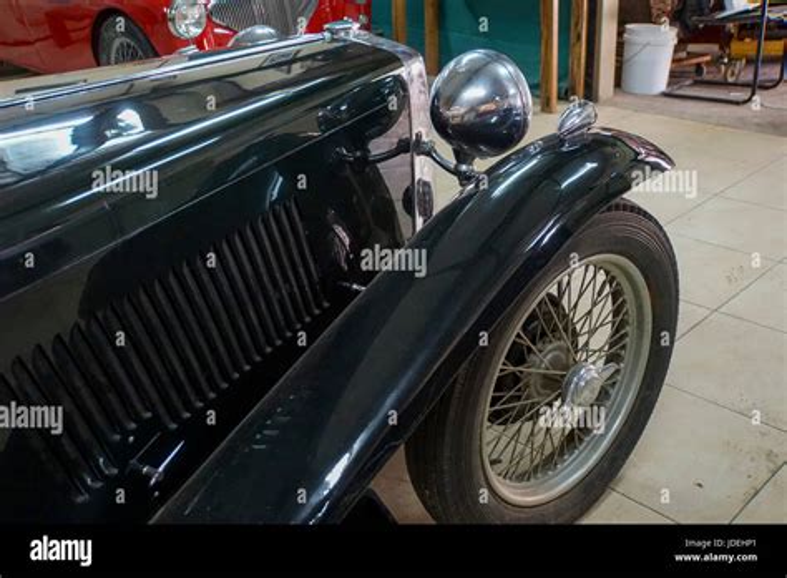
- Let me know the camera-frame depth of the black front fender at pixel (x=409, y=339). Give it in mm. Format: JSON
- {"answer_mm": 1740}
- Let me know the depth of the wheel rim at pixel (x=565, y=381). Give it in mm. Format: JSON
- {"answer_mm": 2125}
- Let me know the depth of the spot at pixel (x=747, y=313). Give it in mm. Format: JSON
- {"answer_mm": 2886}
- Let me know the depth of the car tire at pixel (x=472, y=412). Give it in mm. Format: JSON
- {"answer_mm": 1829}
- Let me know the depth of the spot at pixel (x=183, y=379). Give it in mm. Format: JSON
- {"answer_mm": 1815}
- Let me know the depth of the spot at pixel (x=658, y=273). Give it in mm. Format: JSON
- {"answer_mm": 2123}
